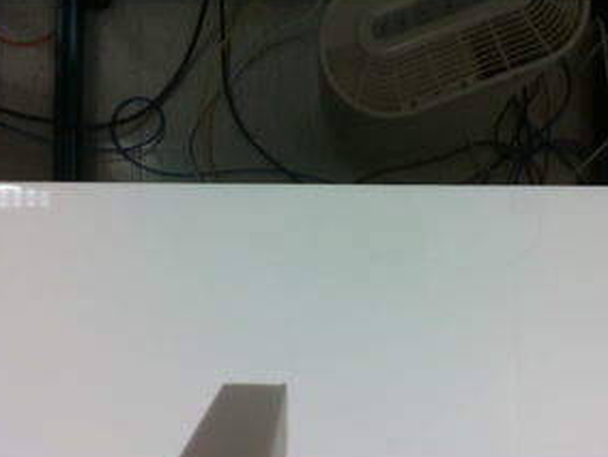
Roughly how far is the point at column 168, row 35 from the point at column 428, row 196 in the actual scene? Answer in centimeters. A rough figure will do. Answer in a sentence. The real-world distance between the point at column 168, row 35 and the point at column 428, row 196 is approximately 114 cm.
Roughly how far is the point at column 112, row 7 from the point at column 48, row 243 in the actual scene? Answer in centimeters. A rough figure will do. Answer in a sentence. The real-world distance between the point at column 112, row 7 and the point at column 48, row 243 is approximately 114 cm.
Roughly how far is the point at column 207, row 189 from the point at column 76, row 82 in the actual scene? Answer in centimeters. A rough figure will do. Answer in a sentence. The real-world distance between the point at column 207, row 189 and the point at column 76, row 82 is approximately 109 cm.
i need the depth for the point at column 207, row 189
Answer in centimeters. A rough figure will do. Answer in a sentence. From the lens, the point at column 207, row 189 is about 45 cm away.
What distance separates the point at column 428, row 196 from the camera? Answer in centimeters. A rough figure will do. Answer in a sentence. The range from the camera to the point at column 428, row 196 is 45 cm.
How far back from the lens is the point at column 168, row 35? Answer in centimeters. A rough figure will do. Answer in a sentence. The camera depth at the point at column 168, row 35 is 145 cm.
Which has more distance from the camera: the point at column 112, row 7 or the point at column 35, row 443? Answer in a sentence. Of the point at column 35, row 443 and the point at column 112, row 7, the one farther from the camera is the point at column 112, row 7.
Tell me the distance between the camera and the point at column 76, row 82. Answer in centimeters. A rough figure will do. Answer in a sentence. Seen from the camera, the point at column 76, row 82 lies at a depth of 142 cm.
